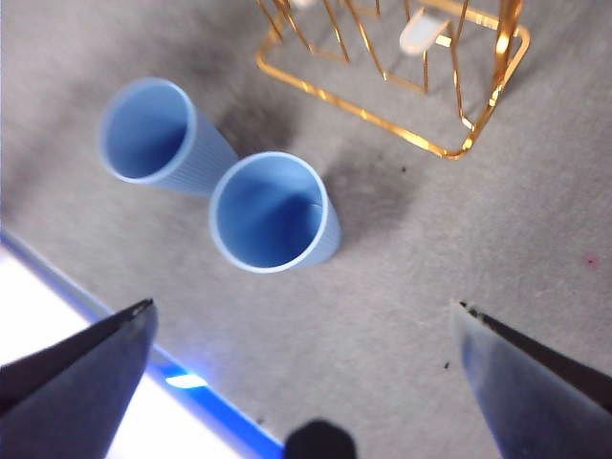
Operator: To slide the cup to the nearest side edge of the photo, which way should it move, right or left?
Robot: left
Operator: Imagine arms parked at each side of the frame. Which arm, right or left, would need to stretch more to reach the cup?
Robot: right
